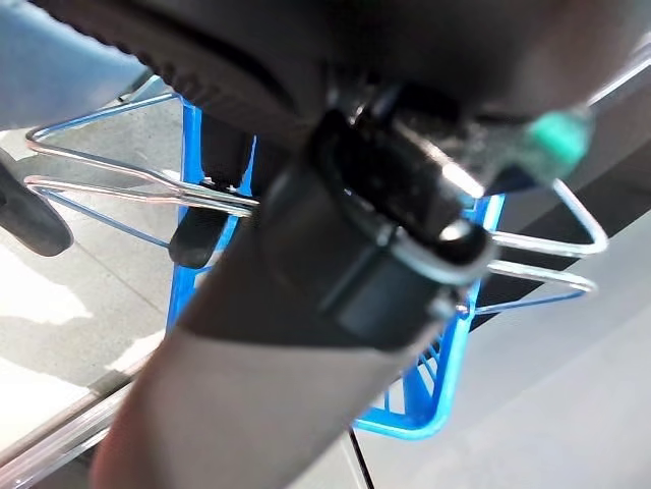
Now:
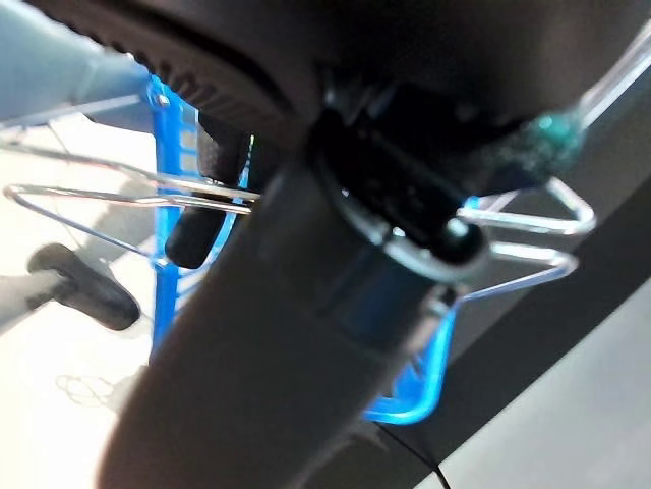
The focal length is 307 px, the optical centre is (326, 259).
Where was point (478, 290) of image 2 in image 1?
hidden
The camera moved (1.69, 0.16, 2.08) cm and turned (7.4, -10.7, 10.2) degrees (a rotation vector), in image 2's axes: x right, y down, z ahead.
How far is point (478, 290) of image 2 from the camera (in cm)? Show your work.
Match in image 1: hidden, so can't triangulate
Depth by eye: about 40.9 cm
